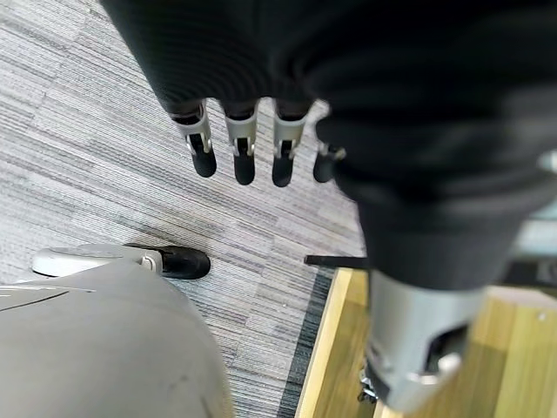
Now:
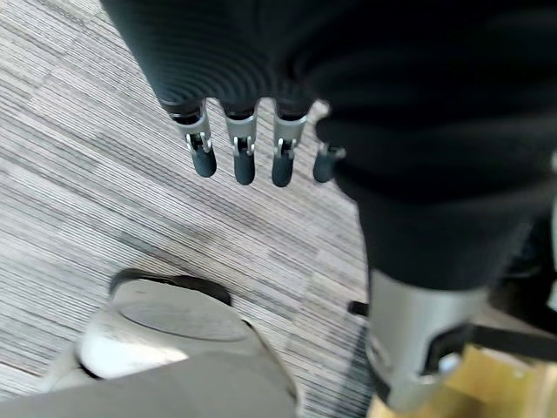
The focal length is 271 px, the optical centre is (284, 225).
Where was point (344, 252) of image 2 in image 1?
[299, 217]
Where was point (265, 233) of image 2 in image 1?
[233, 208]
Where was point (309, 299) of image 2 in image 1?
[272, 256]
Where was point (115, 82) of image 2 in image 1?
[98, 96]
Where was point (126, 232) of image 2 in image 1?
[123, 216]
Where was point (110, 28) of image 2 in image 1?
[89, 50]
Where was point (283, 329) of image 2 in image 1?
[253, 280]
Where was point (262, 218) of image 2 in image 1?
[229, 196]
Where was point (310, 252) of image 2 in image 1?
[271, 220]
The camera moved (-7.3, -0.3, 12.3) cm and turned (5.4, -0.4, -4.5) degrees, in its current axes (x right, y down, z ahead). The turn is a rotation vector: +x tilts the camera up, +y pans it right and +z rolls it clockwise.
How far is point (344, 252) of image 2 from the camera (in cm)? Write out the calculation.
Same point in image 1: (299, 217)
Lens distortion: small
Without the rotation = (299, 217) rotated by (-5.4, 0.4, 4.5) degrees = (301, 244)
Parallax in x = 301 - 344 = -43 px
Pixels from centre = 301 - 284 = 17 px
Depth = (focal length × move right - pixels from centre × move ahead) / parallax = (271 × (-7.3) - 17 × 12.3) / (-43) = (-1978.3 - 209.1) / (-43) = -2187.4 / (-43) = 50.9 cm
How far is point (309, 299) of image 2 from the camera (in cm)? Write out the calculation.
Same point in image 1: (272, 256)
Lens distortion: small
Without the rotation = (272, 256) rotated by (-5.4, 0.4, 4.5) degrees = (270, 281)
Parallax in x = 270 - 309 = -39 px
Pixels from centre = 270 - 284 = -14 px
Depth = (focal length × move right - pixels from centre × move ahead) / parallax = (271 × (-7.3) - (-14) × 12.3) / (-39) = (-1978.3 - (-172.2)) / (-39) = -1806.1 / (-39) = 46.3 cm
